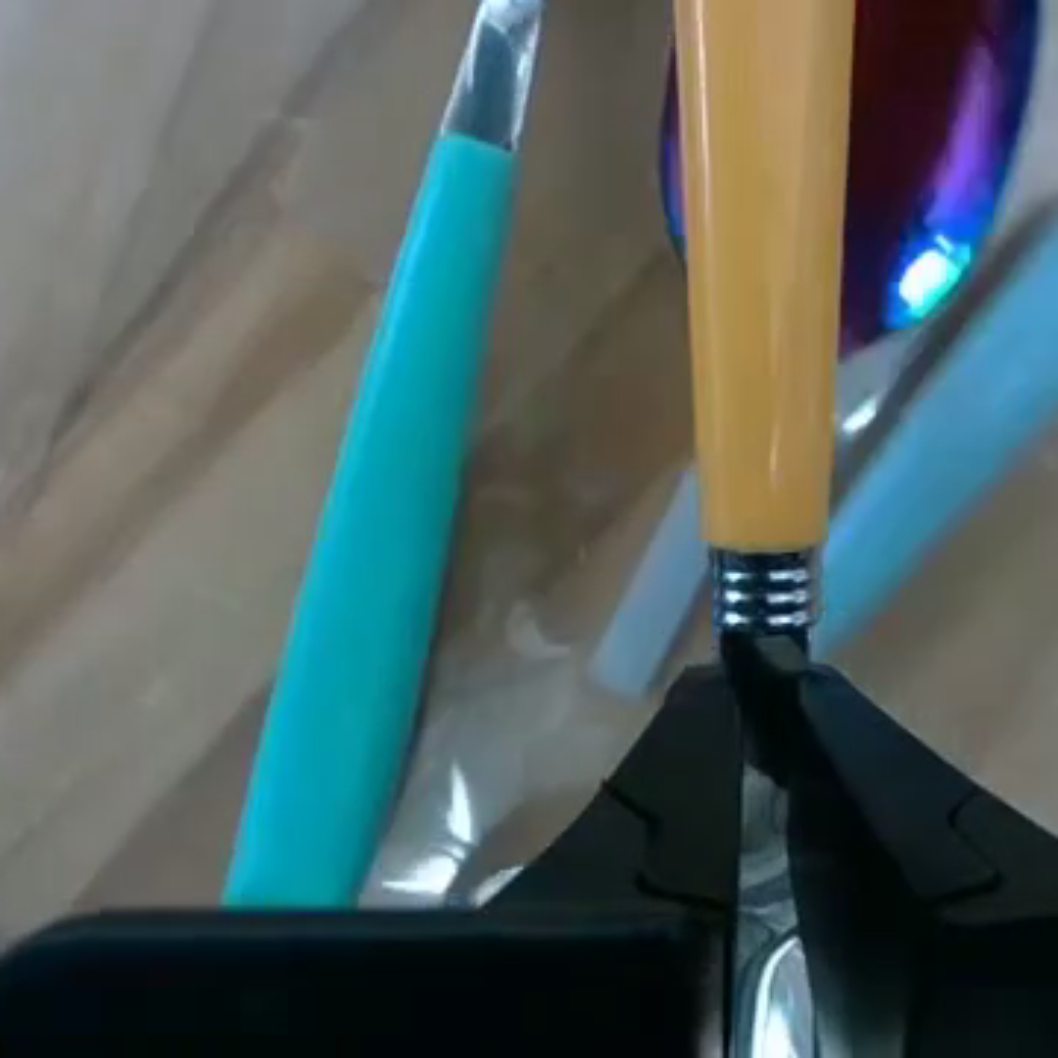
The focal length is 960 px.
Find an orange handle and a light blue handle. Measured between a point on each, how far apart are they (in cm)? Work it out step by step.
Orange handle: at (765, 48), depth ≈ 8.9 cm
Light blue handle: at (342, 718), depth ≈ 13.2 cm
Offset across the image ≈ 9.0 cm
Depth offset = 13.2 - 8.9 = 4.3 cm
Straight-line distance = √(offset across the image² + depth offset²) = √(9.0² + 4.3²) = 10.0 cm
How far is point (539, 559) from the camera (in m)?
0.141
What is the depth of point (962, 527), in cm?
14.1
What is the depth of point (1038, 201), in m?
0.131
